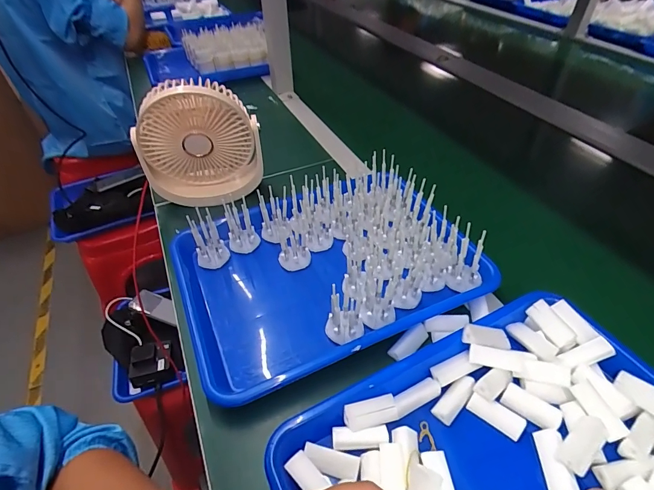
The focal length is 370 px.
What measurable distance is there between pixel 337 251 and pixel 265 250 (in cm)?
9.2

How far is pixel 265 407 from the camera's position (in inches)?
14.27

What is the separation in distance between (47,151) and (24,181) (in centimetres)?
22.7

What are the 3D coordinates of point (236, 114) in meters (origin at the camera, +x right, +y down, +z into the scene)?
(-0.115, -0.165, 0.471)

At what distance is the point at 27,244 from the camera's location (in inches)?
53.28

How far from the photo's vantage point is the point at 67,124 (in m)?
1.028

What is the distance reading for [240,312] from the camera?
1.364 ft

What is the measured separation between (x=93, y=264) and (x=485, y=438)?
917mm

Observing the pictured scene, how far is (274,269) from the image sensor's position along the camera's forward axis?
0.459 m

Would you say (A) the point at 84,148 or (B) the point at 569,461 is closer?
(B) the point at 569,461

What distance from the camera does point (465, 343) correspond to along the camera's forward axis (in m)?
0.353

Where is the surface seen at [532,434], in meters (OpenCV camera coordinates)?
(0.172, 0.158, 0.310)

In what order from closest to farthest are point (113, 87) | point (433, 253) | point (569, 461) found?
point (569, 461), point (433, 253), point (113, 87)

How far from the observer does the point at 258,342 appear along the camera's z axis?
38.3 centimetres

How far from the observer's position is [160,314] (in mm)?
765

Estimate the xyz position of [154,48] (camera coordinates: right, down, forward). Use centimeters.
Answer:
(-45.1, -51.5, 97.1)

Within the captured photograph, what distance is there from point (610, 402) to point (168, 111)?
1.771 ft

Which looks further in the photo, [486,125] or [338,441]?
[486,125]

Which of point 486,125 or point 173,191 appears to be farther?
point 486,125

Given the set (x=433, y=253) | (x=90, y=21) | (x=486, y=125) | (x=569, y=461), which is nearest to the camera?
(x=569, y=461)

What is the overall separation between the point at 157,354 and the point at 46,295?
92.6cm

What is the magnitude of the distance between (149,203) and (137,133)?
0.457 meters

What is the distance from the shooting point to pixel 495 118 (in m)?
1.120
